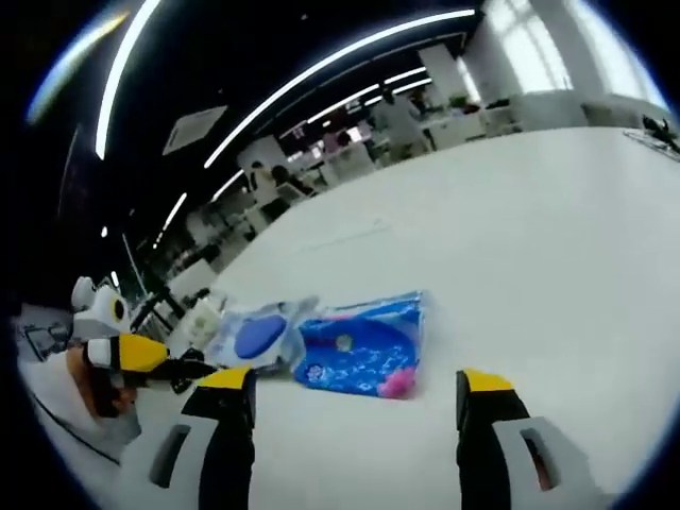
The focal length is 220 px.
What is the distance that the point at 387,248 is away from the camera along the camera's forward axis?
348 millimetres

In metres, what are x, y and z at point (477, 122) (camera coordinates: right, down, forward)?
(1.664, -1.880, 2.183)

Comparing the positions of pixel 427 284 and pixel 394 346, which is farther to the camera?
pixel 427 284

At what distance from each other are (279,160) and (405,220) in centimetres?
495.6

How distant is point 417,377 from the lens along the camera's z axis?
159mm

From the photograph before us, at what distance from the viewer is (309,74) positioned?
2754mm

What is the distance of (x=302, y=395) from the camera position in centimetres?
19.2

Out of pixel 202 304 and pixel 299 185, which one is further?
pixel 299 185

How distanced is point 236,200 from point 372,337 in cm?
524.9

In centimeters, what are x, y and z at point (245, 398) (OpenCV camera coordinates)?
(-4.5, 5.7, 7.5)

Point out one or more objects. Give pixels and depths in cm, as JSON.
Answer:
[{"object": "tissue pack", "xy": [361, 351], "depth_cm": 19.8}, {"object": "wipes pack", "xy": [255, 335], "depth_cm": 29.2}]

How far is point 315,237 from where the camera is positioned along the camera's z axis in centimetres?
56.3

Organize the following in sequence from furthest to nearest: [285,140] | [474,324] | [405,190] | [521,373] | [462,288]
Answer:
[285,140]
[405,190]
[462,288]
[474,324]
[521,373]

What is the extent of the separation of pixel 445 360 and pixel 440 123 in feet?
10.07

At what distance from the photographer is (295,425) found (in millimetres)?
164

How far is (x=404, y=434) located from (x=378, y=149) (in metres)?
3.13

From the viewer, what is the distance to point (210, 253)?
14.678 feet

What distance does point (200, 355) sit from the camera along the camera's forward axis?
333 mm
